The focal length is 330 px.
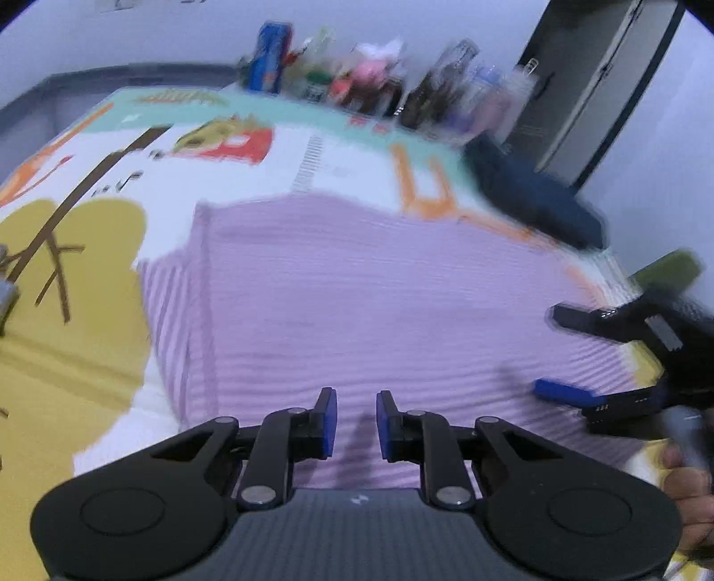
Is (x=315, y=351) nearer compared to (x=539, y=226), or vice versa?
(x=315, y=351)

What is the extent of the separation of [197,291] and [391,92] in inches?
24.64

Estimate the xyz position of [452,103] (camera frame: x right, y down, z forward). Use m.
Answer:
(0.214, -0.482, 0.621)

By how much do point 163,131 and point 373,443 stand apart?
493mm

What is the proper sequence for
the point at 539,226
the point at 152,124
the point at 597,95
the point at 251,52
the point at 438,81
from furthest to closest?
the point at 597,95 → the point at 251,52 → the point at 438,81 → the point at 539,226 → the point at 152,124

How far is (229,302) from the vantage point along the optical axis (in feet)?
0.65

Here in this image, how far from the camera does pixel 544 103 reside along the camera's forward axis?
67.40 inches

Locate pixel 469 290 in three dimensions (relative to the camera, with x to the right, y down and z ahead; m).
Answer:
(0.099, -0.023, 0.284)

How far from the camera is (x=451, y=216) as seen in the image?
41.6cm

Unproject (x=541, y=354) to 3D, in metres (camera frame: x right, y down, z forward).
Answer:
(0.161, 0.033, 0.261)

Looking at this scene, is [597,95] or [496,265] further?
[597,95]

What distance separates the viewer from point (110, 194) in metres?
0.26

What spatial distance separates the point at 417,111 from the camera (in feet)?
1.94

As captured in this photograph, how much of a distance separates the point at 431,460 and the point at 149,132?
0.54m

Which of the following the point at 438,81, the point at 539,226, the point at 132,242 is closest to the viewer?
the point at 132,242

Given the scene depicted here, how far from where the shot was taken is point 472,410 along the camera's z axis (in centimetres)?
20.8

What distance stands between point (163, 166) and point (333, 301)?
267 mm

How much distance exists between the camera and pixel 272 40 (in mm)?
440

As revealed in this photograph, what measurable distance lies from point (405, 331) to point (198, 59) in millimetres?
1440

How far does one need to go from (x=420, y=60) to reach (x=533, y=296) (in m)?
0.61

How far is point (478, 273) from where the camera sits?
30.7 centimetres

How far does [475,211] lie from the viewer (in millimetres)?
456

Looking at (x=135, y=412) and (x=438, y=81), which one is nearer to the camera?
(x=135, y=412)
